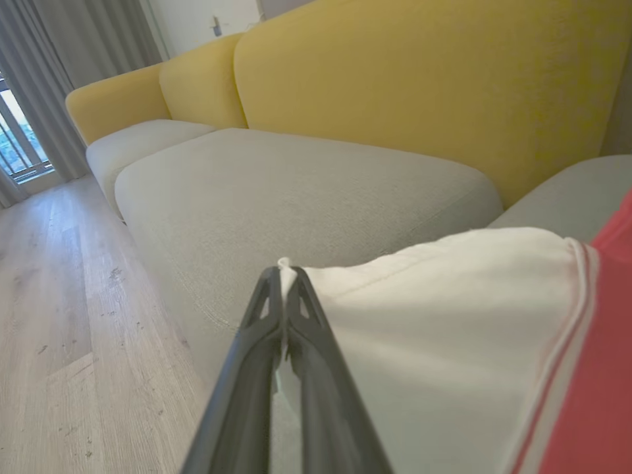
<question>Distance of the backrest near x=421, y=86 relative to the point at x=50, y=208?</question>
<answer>~2571 mm.</answer>
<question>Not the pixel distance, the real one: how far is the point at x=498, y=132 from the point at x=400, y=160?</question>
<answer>~170 mm.</answer>
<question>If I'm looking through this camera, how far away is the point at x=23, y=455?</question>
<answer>~600 mm.</answer>
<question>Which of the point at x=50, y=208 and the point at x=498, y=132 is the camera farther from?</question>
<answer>The point at x=50, y=208.</answer>
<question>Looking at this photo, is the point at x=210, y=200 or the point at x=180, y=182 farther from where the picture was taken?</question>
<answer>The point at x=180, y=182.</answer>
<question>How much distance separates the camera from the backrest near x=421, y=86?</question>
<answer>~678 mm.</answer>
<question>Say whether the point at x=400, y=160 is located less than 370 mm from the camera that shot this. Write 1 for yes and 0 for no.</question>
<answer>0</answer>
